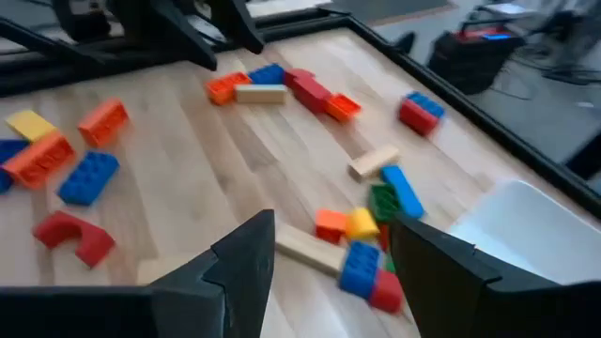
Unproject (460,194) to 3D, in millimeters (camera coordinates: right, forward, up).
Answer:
(205, 397, -32)

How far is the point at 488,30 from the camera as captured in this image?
1.803 metres

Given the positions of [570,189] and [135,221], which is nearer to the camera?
[135,221]

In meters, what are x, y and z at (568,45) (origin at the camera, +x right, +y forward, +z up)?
(2.100, 2.402, 0.993)

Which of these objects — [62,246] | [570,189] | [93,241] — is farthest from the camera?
[570,189]

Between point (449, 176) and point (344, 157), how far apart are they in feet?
0.480

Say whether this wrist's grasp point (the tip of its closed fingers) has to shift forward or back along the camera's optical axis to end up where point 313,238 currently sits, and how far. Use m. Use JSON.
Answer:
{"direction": "forward", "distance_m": 0.214}

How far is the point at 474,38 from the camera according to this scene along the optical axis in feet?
5.646

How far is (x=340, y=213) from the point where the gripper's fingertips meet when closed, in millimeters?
224

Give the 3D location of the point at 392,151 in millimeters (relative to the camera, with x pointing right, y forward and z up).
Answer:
(121, 416, 26)

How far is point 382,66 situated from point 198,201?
43.0 cm

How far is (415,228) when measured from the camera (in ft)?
0.289

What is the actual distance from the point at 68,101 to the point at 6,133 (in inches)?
3.35

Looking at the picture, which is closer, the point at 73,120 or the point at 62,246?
the point at 62,246

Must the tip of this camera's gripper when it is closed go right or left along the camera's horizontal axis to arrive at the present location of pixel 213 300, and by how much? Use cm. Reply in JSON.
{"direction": "left", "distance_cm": 2.7}

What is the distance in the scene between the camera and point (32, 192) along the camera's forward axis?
347 mm

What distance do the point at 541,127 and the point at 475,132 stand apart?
1.864 meters

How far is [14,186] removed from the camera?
1.151 ft

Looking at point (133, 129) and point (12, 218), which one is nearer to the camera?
point (12, 218)

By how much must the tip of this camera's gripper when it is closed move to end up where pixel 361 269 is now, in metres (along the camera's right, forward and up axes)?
(0.045, 0.191, -0.080)

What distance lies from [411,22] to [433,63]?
40.58 inches

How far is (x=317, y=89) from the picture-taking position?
0.473 metres

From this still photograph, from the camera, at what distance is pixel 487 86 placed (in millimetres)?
2025

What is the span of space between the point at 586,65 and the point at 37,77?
10.966 ft

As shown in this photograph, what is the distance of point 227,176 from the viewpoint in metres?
0.386

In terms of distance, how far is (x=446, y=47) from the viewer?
5.582ft

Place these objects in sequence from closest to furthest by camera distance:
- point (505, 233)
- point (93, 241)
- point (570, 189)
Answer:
point (93, 241)
point (505, 233)
point (570, 189)
